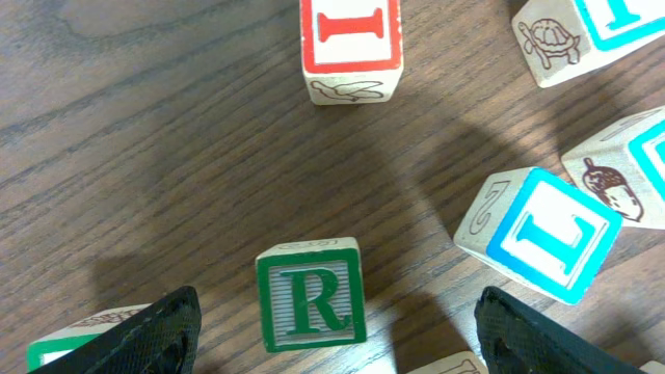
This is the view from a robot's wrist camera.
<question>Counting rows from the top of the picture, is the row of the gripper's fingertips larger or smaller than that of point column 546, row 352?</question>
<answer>Smaller</answer>
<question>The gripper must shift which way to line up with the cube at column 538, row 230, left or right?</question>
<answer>Right</answer>
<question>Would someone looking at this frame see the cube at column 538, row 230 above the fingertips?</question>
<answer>Yes</answer>
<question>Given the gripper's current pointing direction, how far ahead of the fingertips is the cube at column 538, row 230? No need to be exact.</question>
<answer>About 0.01 m</answer>
